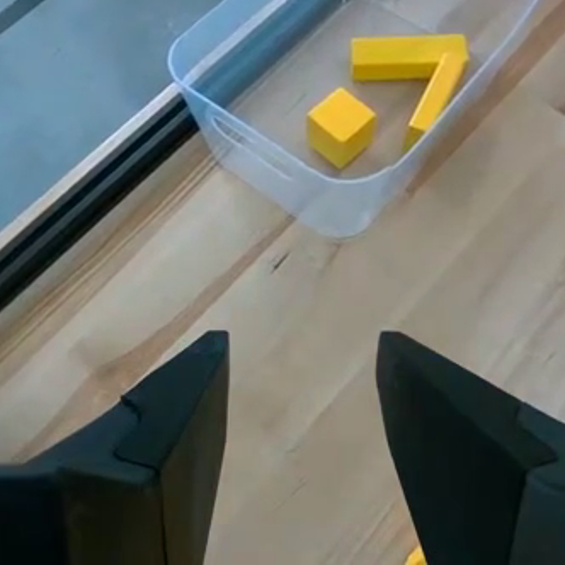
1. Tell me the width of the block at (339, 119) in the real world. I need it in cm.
4 cm
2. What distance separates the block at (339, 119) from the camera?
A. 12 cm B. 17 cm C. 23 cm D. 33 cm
D
